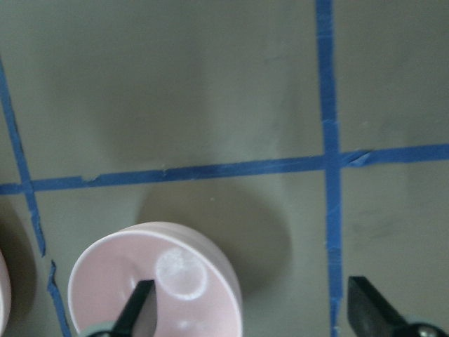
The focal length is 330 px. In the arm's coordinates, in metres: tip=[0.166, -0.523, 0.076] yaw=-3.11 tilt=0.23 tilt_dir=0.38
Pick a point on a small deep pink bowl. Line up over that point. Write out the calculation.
Small deep pink bowl: pixel (198, 294)
Spot straight below the gripper: (266, 231)
Offset right in the image ≈ -0.053 m
Offset up in the image ≈ -0.055 m
Image right, in the arm's axes = (cos(yaw), sin(yaw)) = (cos(-3.11), sin(-3.11)) = (-1.000, -0.032)
Image up, in the arm's axes = (-sin(yaw), cos(yaw)) = (0.032, -1.000)
Move = offset right * image right + offset up * image up = -0.053 * (-1.000, -0.032) + (-0.055) * (0.032, -1.000) = (0.051, 0.057) m
Goal = tip + move = (0.166, -0.523) + (0.051, 0.057) = (0.217, -0.466) m
Length of the move = sqrt(0.051^2 + 0.057^2) = 0.076 m
Lined up before moving (within 0.02 m)? 0.076 >= 0.02, so no
